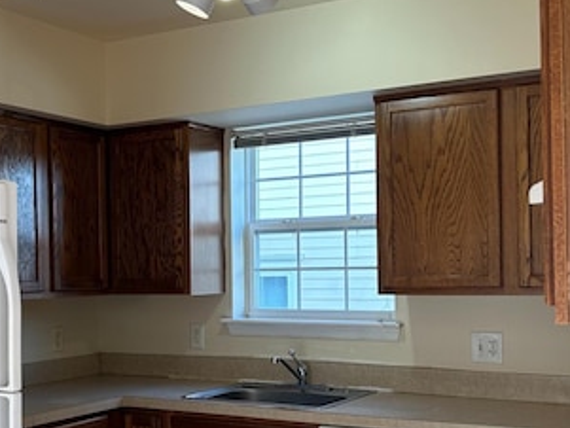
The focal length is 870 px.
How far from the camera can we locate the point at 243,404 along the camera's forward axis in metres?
3.21

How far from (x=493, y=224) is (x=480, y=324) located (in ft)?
1.61

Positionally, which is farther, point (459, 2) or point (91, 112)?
point (91, 112)

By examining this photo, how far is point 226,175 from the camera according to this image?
402 cm

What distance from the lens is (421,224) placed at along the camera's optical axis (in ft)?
10.7

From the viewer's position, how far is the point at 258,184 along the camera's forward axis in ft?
13.3

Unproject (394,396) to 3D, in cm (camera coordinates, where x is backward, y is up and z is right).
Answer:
(-341, -71, 42)

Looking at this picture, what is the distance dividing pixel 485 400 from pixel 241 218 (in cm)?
138

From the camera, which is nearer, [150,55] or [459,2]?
[459,2]

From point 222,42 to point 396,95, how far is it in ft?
2.56

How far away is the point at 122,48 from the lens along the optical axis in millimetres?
3848

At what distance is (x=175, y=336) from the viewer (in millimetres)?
4076

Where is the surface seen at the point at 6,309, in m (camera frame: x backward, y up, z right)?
(-2.07, -0.23, -0.68)

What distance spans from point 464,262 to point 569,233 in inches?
66.7

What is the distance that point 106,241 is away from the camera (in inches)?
153

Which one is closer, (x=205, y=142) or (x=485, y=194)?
(x=485, y=194)

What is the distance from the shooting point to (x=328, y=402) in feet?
11.3

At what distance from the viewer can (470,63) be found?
315 centimetres

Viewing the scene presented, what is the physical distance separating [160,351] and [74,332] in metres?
0.42

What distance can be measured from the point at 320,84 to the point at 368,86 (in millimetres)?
190

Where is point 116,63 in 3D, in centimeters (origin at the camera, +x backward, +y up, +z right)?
(-386, 67, -75)
